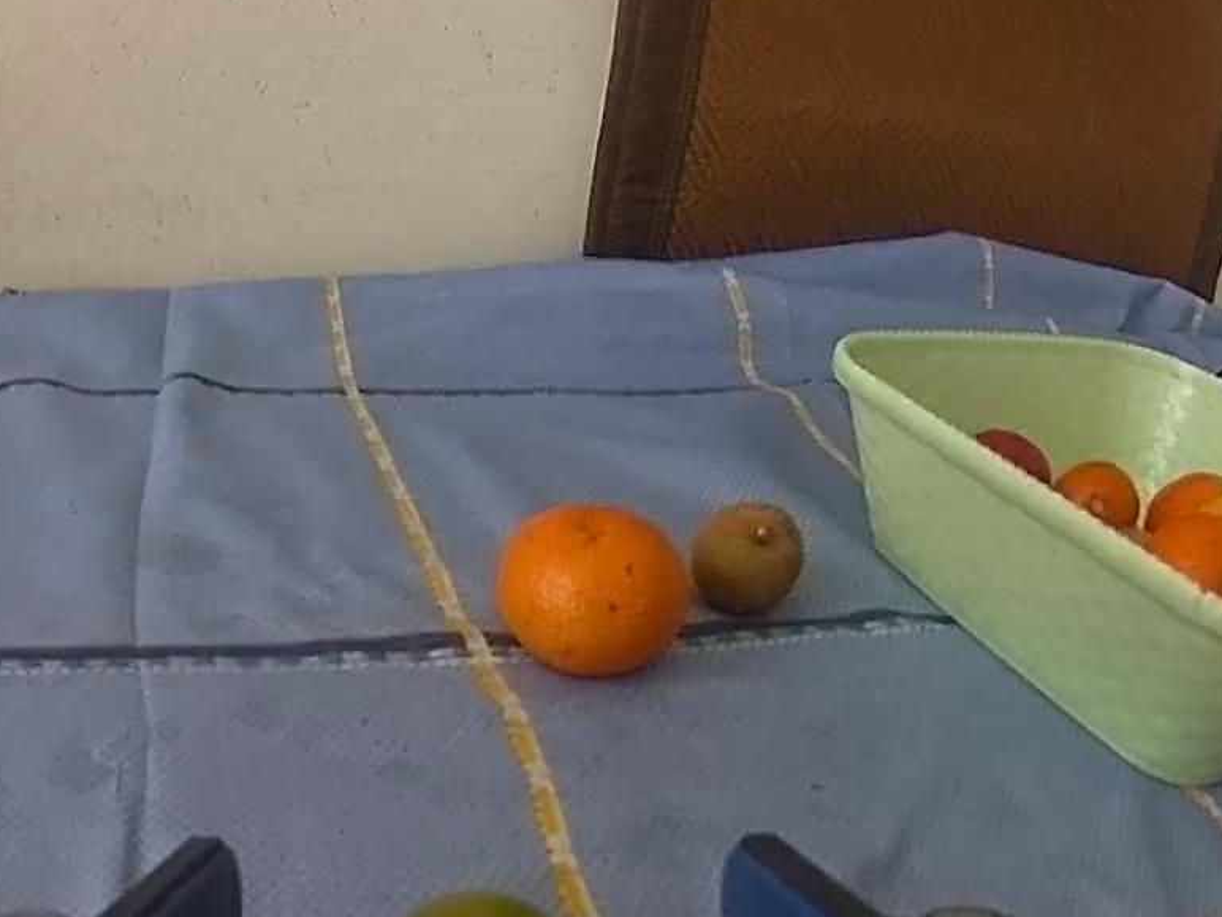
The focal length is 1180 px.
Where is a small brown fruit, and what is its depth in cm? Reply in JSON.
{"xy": [747, 559], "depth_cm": 27.2}
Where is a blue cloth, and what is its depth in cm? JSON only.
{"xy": [122, 602], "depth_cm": 25.9}
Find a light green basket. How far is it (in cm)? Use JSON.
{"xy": [1203, 688], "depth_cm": 21.5}
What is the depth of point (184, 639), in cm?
24.8
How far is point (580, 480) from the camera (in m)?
0.337
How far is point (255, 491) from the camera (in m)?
0.312
